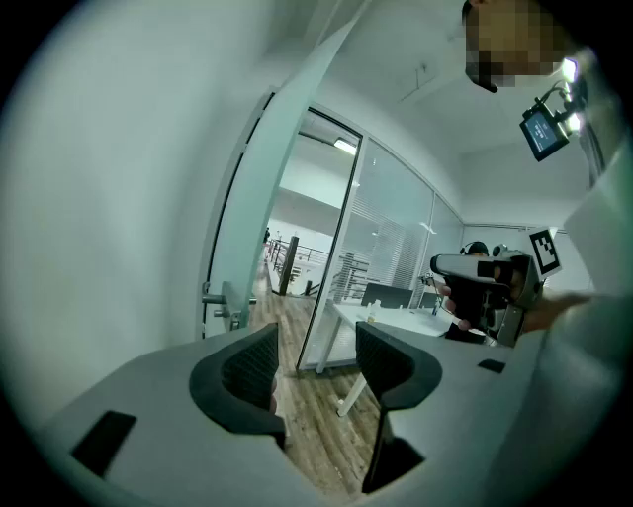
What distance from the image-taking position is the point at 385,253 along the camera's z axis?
139.4cm

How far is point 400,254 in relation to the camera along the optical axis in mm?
1469

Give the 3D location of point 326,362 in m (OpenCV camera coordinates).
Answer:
(0.092, 1.112, 1.296)

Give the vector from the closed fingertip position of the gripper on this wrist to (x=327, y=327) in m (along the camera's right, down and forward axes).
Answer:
(0.084, 0.626, 1.153)

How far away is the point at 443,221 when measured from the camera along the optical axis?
1.732m

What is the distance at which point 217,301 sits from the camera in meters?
0.293

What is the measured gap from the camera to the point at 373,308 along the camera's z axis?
1.001 metres

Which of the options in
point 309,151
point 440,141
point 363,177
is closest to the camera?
point 363,177

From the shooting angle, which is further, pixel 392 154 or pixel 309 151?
pixel 309 151

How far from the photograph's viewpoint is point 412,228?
1.505 m

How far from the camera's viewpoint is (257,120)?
846mm

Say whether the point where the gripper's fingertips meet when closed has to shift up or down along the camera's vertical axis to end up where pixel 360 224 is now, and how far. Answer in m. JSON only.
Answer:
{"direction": "up", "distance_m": 0.295}

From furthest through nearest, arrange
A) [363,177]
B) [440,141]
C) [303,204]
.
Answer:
[303,204] → [440,141] → [363,177]

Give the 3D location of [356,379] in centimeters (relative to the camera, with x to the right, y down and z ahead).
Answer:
(38.4, 126.4, 118.9)

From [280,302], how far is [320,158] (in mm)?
3081

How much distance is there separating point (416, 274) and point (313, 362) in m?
1.517

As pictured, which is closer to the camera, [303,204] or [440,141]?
[440,141]

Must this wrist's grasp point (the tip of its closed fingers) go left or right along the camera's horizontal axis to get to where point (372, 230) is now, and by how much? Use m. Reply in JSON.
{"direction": "right", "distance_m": 0.492}

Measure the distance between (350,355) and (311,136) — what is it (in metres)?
3.921

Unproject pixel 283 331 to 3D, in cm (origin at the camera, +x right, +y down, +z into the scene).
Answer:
(-45.4, 105.1, 182.1)

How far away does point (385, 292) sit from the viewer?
1405mm

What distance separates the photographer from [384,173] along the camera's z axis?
1.300 m

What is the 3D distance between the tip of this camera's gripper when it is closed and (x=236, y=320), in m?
0.211

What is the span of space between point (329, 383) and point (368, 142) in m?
2.284

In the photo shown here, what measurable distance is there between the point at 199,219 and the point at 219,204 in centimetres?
15.9

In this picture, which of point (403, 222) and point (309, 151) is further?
point (309, 151)

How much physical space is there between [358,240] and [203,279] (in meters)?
1.231
